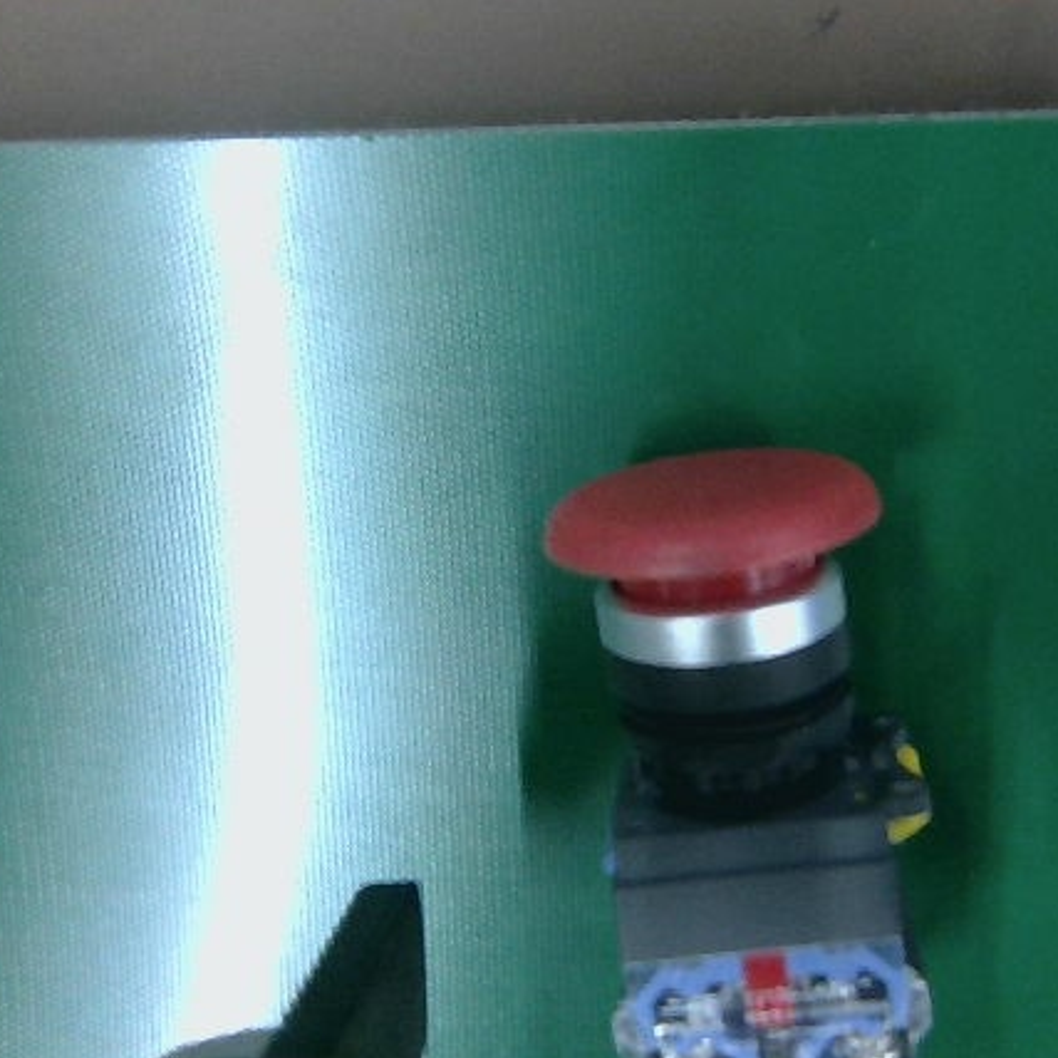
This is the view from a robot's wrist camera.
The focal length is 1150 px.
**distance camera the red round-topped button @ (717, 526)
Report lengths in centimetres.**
13.0

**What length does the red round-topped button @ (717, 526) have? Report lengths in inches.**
1.5

